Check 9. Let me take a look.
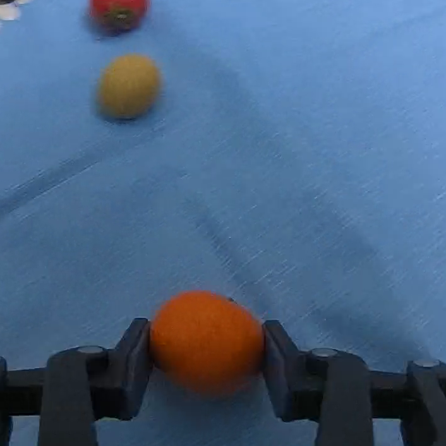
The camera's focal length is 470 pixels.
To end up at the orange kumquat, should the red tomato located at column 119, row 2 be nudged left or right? Right.
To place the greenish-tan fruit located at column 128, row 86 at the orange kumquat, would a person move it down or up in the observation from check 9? Down.
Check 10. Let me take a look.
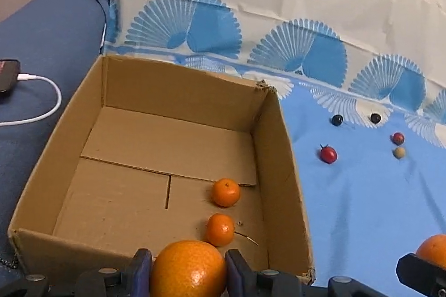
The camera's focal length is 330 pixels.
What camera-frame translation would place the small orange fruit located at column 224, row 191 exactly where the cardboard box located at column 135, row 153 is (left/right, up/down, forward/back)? 129 millimetres to the left, then 55 millimetres up, then 55 millimetres forward.
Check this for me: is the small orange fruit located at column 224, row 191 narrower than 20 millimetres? No.
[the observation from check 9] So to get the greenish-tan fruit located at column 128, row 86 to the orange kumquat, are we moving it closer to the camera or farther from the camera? Closer.
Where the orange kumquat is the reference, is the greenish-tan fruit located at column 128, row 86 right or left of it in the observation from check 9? Left.
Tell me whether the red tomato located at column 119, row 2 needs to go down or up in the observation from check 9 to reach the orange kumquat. Down.
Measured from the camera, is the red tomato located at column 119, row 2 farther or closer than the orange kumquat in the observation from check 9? Farther.
